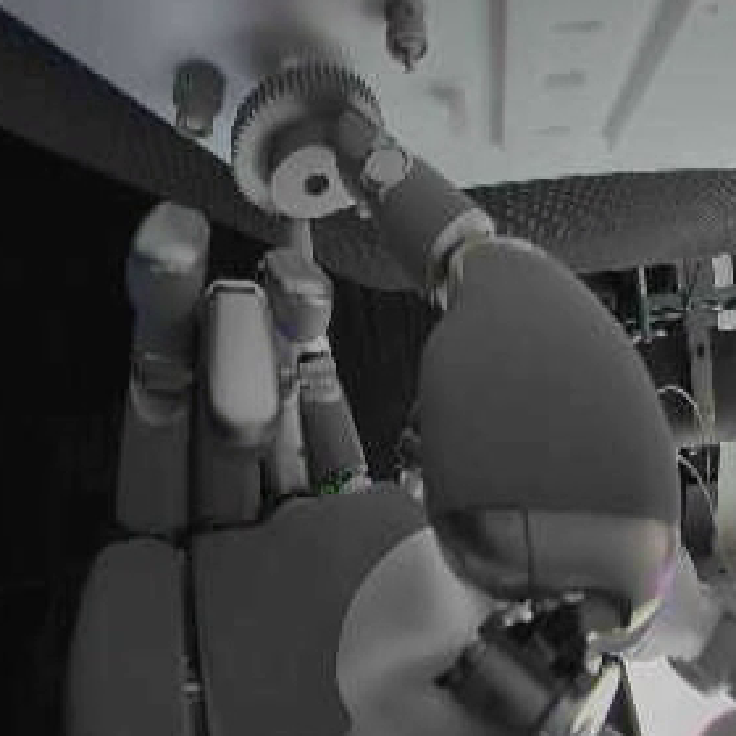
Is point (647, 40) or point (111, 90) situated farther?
point (111, 90)

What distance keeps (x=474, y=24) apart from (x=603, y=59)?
0.177ft

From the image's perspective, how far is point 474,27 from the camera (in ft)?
0.318

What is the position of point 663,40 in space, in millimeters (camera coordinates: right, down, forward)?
(112, -90, 78)

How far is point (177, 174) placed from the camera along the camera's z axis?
0.687 feet

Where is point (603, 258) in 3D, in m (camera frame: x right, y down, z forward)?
(0.347, -0.115, 0.441)

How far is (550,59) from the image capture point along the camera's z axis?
0.326ft

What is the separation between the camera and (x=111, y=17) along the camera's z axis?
78 mm

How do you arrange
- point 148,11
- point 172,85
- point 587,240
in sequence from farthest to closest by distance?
point 587,240 → point 172,85 → point 148,11

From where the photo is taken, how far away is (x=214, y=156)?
190 mm

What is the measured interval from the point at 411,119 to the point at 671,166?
0.192 metres

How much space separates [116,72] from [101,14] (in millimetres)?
30

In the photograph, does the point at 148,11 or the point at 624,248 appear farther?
the point at 624,248

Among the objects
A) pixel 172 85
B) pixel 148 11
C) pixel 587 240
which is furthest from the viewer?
pixel 587 240

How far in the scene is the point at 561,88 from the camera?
0.114 m

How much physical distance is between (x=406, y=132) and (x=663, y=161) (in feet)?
0.592

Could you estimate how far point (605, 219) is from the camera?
0.289 m

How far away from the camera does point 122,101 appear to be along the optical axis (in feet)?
0.419

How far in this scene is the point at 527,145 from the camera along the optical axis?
167 millimetres

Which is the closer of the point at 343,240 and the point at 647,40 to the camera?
the point at 647,40

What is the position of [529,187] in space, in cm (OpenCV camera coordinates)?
(12.2, -10.4, 23.2)

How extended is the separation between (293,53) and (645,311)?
1.145 metres
